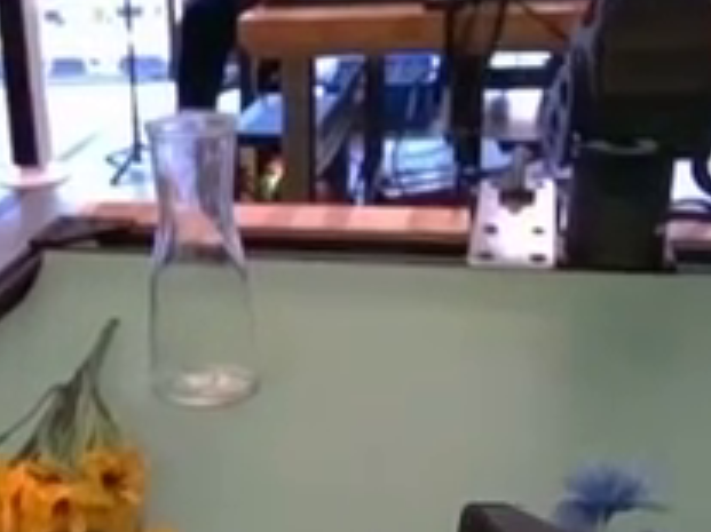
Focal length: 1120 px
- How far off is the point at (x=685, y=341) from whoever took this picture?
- About 640 millimetres from the camera.
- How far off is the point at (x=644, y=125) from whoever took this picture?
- About 676 millimetres from the camera.
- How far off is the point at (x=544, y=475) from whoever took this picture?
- About 506 millimetres from the camera.
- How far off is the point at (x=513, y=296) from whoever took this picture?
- About 698 millimetres from the camera.
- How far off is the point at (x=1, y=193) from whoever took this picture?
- About 3788 millimetres from the camera.
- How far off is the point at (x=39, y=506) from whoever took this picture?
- About 410 millimetres from the camera.
